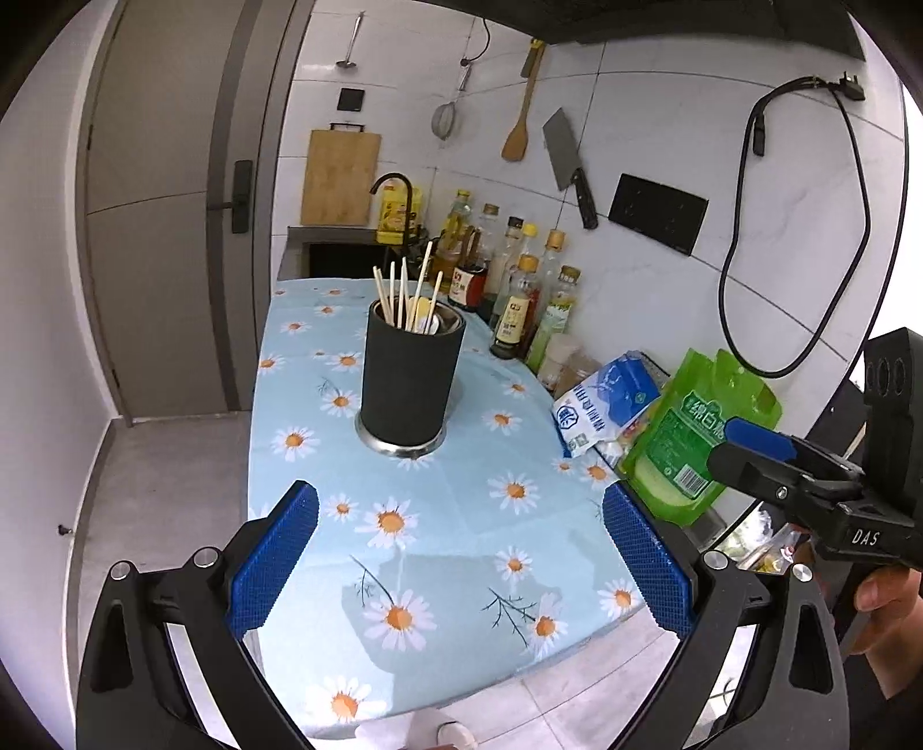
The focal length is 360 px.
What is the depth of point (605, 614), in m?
0.29
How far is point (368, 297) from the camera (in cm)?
78.9
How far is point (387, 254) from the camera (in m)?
1.23
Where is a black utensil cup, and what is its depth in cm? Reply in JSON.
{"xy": [408, 371], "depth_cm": 36.3}
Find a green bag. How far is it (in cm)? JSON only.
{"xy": [664, 467], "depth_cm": 40.7}
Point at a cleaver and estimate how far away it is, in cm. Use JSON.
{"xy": [559, 136], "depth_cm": 57.5}
